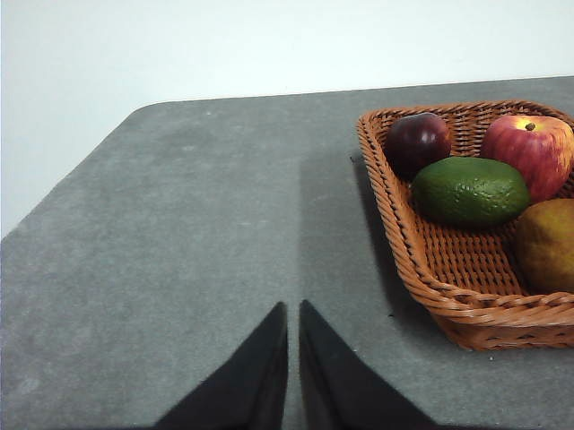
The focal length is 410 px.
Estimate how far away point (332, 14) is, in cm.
64.5
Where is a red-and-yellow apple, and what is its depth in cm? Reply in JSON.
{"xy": [533, 143], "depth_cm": 31.5}
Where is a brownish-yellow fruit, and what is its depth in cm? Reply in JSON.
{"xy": [544, 226], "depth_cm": 24.9}
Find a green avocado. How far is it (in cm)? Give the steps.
Position in the image: (459, 192)
Endpoints: (470, 157), (470, 227)
Size in pixels = 227 − 157 = 70 px
Actual size ≈ 5.4 cm
Distance from the camera = focal length × actual size ÷ size in pixels = 410 × 5.4 ÷ 70 = 31.6 cm
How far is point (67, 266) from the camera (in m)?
0.34
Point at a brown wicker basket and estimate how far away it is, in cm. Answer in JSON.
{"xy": [459, 272], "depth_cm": 28.3}
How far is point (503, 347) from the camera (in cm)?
23.6
